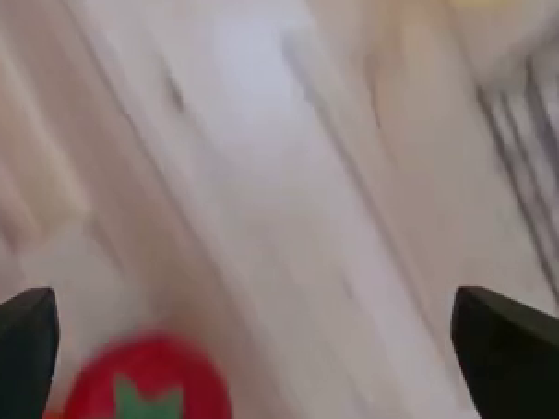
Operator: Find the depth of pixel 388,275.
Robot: ~289 millimeters
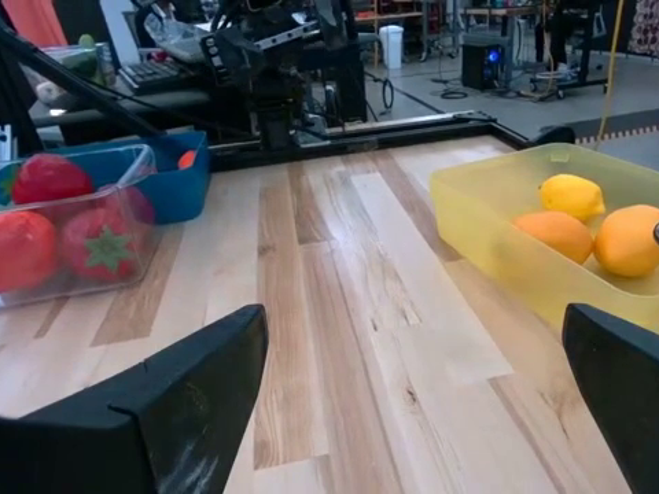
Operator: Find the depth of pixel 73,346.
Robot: ~384 millimeters
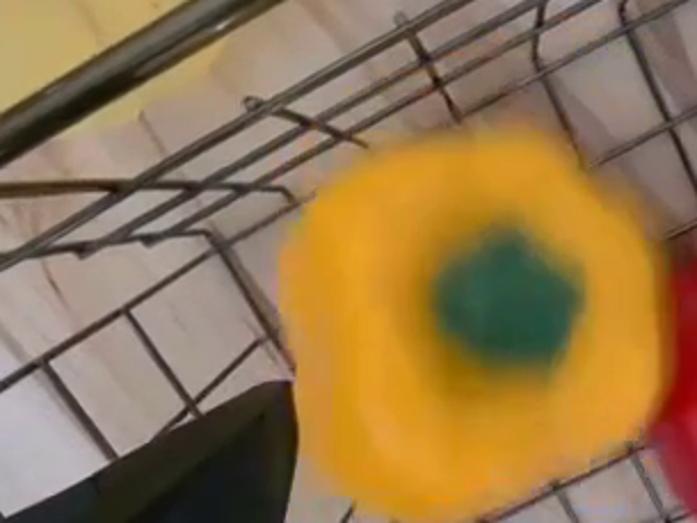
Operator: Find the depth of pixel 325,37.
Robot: ~201 millimeters
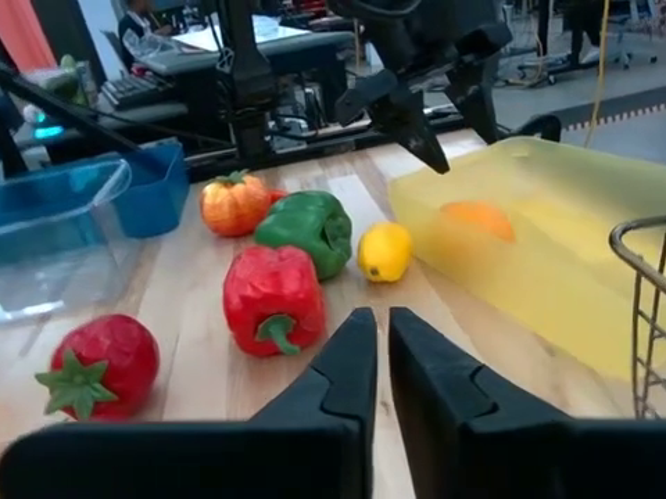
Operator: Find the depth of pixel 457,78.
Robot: ~425 millimeters
